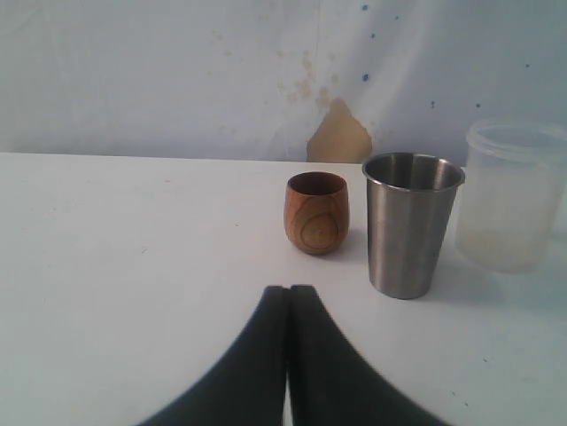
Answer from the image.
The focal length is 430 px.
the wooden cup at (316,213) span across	71 millimeters
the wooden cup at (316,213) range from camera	460 millimeters
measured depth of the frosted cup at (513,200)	429 millimeters
